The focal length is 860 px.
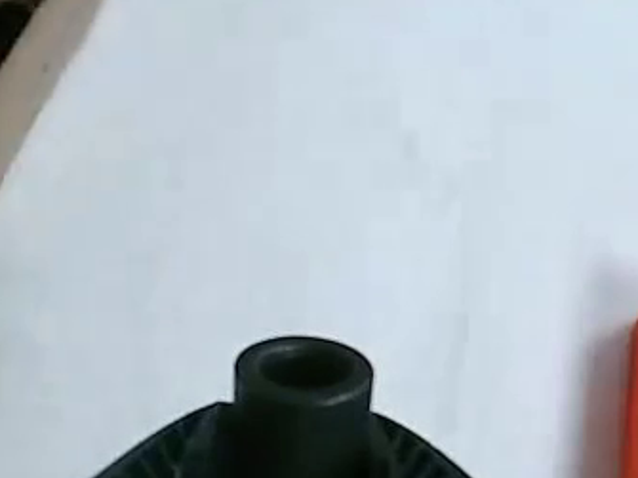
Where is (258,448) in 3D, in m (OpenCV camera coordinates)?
(-0.009, 0.029, 0.119)

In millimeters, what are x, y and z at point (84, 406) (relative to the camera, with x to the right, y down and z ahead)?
(-74, 53, 270)

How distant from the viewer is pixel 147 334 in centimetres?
28.6

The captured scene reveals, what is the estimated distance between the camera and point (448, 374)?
31.2 cm

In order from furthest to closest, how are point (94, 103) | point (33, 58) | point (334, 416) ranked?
point (94, 103) → point (33, 58) → point (334, 416)

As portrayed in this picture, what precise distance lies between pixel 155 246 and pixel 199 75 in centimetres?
7.5

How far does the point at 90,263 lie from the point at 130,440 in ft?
0.204

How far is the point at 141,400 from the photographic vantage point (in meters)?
0.276

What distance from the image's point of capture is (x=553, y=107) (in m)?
0.380

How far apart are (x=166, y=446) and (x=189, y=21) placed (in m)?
0.255

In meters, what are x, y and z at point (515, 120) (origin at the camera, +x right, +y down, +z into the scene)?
(0.084, -0.050, 0.371)

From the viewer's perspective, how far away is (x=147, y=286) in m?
0.294

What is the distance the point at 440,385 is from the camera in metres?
0.309

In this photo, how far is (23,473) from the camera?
0.256 metres

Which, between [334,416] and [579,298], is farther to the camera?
[579,298]

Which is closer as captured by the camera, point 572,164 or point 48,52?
point 48,52

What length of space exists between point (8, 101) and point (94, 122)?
0.173 ft

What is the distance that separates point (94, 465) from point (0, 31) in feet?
0.491

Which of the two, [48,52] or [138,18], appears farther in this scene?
[138,18]

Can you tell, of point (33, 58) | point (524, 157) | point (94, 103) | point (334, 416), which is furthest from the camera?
point (524, 157)

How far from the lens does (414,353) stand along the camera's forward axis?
0.311 metres

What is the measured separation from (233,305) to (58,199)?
0.070m

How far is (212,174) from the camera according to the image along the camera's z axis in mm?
320
